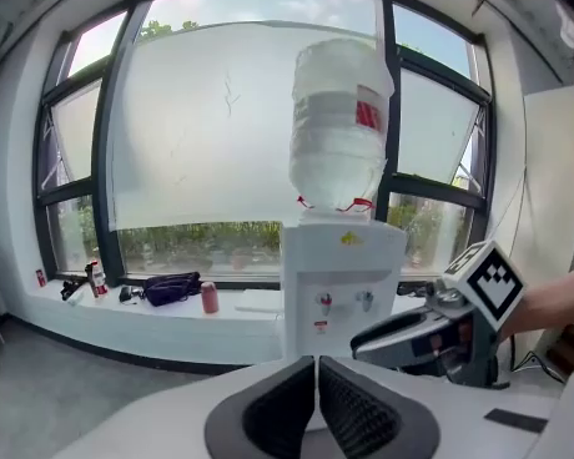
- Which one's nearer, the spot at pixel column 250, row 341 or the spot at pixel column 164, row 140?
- Looking at the spot at pixel column 250, row 341 and the spot at pixel column 164, row 140, the camera sits closer to the spot at pixel column 250, row 341.
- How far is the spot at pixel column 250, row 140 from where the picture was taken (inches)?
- The spot at pixel column 250, row 140 lies at roughly 39.1 in from the camera.
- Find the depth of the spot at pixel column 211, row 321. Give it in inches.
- The spot at pixel column 211, row 321 appears at a camera distance of 30.0 in.
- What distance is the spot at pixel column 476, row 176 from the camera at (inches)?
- The spot at pixel column 476, row 176 lies at roughly 40.2 in from the camera.
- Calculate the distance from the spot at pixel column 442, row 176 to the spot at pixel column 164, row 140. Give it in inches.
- The distance from the spot at pixel column 442, row 176 to the spot at pixel column 164, row 140 is 67.9 in.
